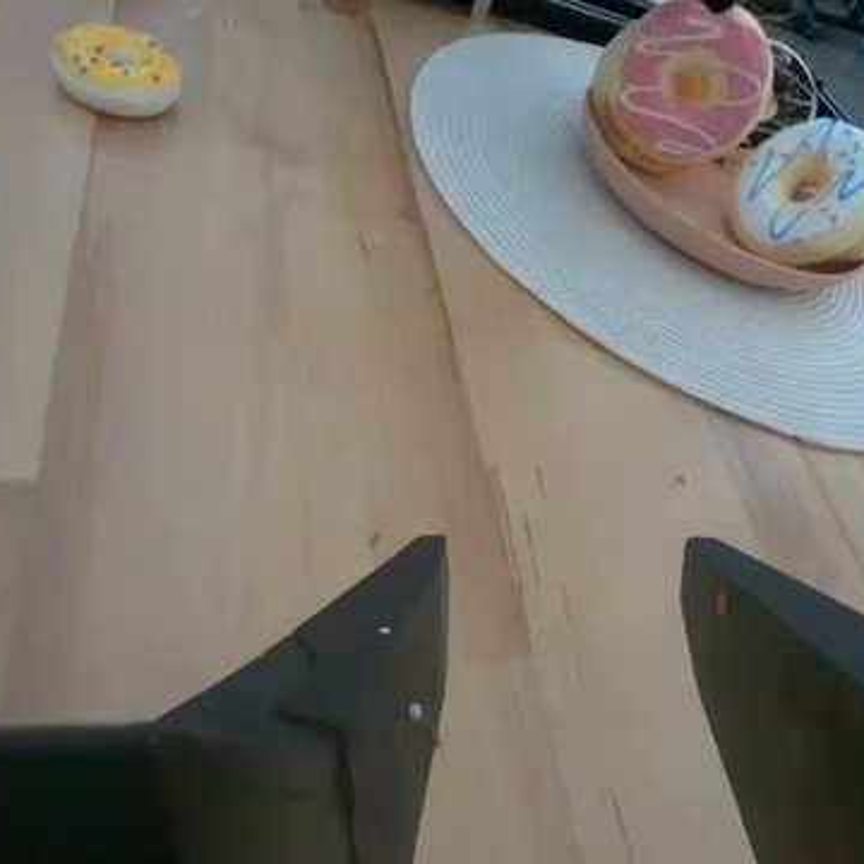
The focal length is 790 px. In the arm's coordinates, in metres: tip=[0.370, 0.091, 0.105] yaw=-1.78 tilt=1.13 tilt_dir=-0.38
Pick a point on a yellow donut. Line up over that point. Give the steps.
Yellow donut: pixel (116, 70)
Spot straight below the gripper: (379, 822)
Offset right in the picture ≈ -0.145 m
Offset up in the picture ≈ 0.263 m
Picture right, in the arm's axes = (cos(yaw), sin(yaw)) = (cos(-1.78), sin(-1.78)) = (-0.208, -0.978)
Picture up, in the arm's axes = (-sin(yaw), cos(yaw)) = (0.978, -0.208)
Move = offset right · picture right + offset up · picture up = -0.145 · (-0.208, -0.978) + 0.263 · (0.978, -0.208) = (0.287, 0.087) m
Goal = tip + move = (0.370, 0.091) + (0.287, 0.087) = (0.657, 0.178) m
Length of the move = √(0.287² + 0.087²) = 0.300 m
Lined up before the move (within 0.02 m)? 0.300 ≥ 0.02, so no
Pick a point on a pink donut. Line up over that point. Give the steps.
Pink donut: pixel (692, 92)
Spot straight below the gripper: (379, 822)
Offset right in the picture ≈ 0.111 m
Offset up in the picture ≈ 0.350 m
Picture right, in the arm's axes = (cos(yaw), sin(yaw)) = (cos(-1.78), sin(-1.78)) = (-0.208, -0.978)
Picture up, in the arm's axes = (-sin(yaw), cos(yaw)) = (0.978, -0.208)
Move = offset right · picture right + offset up · picture up = 0.111 · (-0.208, -0.978) + 0.350 · (0.978, -0.208) = (0.319, -0.181) m
Goal = tip + move = (0.370, 0.091) + (0.319, -0.181) = (0.689, -0.090) m
Length of the move = √(0.319² + (-0.181)²) = 0.367 m
Lined up before the move (within 0.02 m)? 0.367 ≥ 0.02, so no
